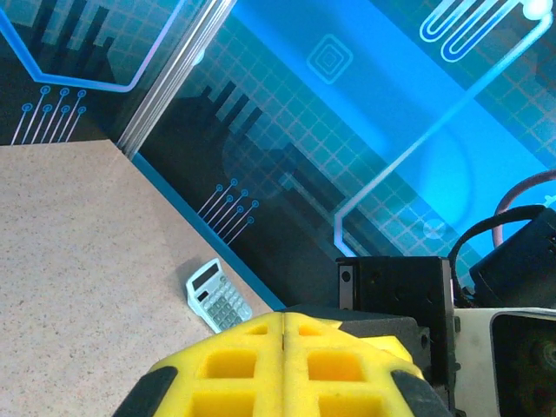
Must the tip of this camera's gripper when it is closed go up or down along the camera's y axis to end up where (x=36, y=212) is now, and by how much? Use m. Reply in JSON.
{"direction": "up", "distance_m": 0.027}

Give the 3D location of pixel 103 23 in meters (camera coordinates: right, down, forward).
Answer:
(-0.294, -0.311, 0.565)

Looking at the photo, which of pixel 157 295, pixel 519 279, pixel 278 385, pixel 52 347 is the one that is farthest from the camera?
pixel 157 295

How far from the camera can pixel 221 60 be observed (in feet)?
2.47

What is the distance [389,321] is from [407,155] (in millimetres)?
608

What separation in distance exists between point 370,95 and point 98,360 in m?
0.64

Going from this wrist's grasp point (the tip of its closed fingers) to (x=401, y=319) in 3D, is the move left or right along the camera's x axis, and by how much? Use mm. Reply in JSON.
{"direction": "right", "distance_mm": 46}

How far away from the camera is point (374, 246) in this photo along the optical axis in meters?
0.74

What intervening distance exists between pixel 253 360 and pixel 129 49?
2.387 feet

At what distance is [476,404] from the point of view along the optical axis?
0.431 feet

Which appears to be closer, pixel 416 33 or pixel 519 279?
pixel 519 279

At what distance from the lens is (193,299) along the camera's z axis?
61.0cm

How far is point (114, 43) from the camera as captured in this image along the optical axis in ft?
2.01

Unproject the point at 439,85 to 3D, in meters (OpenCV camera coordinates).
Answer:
(0.300, -0.228, 0.625)

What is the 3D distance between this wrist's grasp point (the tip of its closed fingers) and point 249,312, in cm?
63.5

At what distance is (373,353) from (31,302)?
1.717ft

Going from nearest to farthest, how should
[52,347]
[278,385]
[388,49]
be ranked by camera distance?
1. [278,385]
2. [52,347]
3. [388,49]

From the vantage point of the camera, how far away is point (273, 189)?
78.3 cm

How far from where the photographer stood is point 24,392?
378mm

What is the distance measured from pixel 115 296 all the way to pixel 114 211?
7.75 inches

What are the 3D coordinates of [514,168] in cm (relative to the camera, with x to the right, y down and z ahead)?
(43.8, -7.4, 61.8)

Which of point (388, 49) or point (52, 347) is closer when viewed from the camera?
point (52, 347)

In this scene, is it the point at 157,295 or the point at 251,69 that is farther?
the point at 251,69

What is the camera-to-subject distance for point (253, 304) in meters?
0.75

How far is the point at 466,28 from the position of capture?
1.936ft

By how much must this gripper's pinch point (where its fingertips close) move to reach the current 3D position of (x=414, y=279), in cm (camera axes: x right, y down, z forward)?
(6.0, -0.2, 5.8)

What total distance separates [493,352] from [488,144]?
2.011 feet
